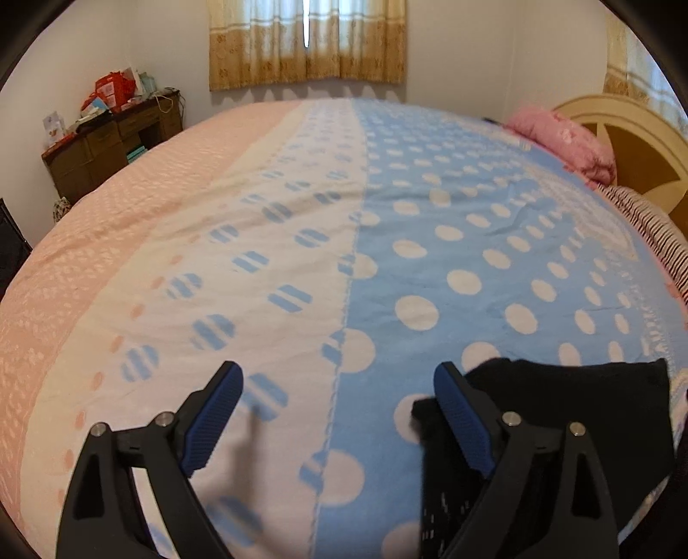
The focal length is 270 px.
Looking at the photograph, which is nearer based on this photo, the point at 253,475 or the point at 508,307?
the point at 253,475

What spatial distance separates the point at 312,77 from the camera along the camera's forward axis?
151.1 cm

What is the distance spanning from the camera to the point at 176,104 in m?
1.503

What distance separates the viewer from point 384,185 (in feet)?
1.007

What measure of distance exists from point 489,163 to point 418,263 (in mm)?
419

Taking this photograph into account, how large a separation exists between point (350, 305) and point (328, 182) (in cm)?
19.4

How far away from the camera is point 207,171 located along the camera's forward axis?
0.351 m

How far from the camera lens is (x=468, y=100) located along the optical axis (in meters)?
1.539

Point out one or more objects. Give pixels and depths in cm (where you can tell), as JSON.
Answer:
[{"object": "dark wooden dresser", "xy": [112, 142]}, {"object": "blue dotted bedspread", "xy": [430, 240], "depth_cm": 23.2}, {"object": "striped pillow", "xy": [653, 227]}, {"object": "cream headboard", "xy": [636, 137]}, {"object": "pink pillow", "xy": [567, 142]}, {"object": "curtained window", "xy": [308, 41]}]

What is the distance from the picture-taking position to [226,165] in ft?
1.191

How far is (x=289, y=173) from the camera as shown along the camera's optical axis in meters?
0.328

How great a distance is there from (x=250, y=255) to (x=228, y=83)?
2229 millimetres

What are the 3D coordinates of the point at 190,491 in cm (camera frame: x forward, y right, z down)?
(4.2, -3.5, 4.8)

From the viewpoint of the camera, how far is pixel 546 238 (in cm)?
25.4

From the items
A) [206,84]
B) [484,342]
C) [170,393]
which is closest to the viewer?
[170,393]

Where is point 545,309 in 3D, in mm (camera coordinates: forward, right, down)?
(175, 182, 15)

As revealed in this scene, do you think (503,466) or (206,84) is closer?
(503,466)

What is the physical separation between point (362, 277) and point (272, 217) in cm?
11.8
